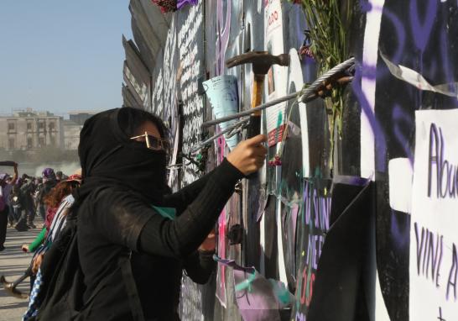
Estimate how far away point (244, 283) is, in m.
3.109
